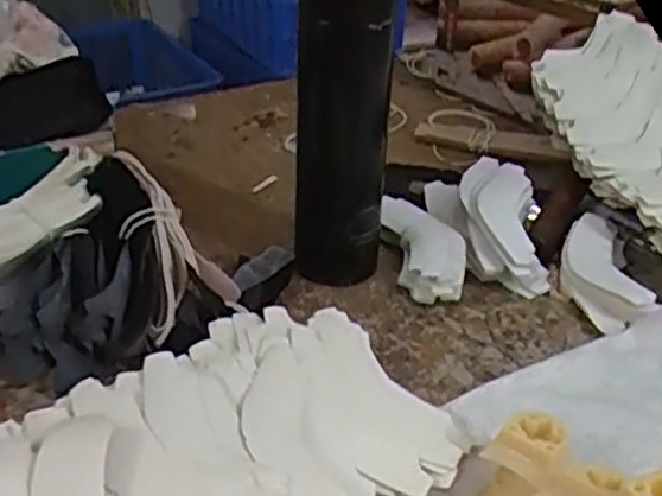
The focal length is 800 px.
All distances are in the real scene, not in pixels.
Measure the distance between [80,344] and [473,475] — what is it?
0.805ft

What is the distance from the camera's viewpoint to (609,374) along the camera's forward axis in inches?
20.19

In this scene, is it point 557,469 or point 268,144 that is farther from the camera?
point 268,144

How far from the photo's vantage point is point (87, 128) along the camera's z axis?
59.3cm

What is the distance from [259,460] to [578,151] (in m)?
0.405

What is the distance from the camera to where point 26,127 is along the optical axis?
0.562 metres

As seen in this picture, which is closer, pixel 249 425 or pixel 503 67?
pixel 249 425

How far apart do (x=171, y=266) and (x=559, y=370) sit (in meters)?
0.259

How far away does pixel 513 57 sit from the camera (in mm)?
868

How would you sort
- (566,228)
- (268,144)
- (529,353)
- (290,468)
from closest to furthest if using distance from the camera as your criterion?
(290,468) < (529,353) < (566,228) < (268,144)

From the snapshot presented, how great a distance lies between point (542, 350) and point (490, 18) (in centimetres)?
46.6

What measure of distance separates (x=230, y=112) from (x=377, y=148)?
36.5 cm

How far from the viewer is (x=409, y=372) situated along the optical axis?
523 mm

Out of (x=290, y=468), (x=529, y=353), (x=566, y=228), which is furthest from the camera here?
(x=566, y=228)

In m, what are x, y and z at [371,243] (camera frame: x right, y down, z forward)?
(0.031, -0.003, 0.605)

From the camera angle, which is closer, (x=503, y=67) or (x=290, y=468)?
(x=290, y=468)

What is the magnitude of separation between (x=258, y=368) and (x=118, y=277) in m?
0.119

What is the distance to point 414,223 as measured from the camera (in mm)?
653

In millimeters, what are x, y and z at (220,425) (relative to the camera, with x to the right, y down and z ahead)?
(-54, 86, 390)

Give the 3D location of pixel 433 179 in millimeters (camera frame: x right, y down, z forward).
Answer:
(96, -64, 752)

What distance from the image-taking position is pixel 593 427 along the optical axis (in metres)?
0.468

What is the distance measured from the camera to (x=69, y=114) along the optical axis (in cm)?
58.6

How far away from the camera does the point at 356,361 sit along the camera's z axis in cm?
46.0
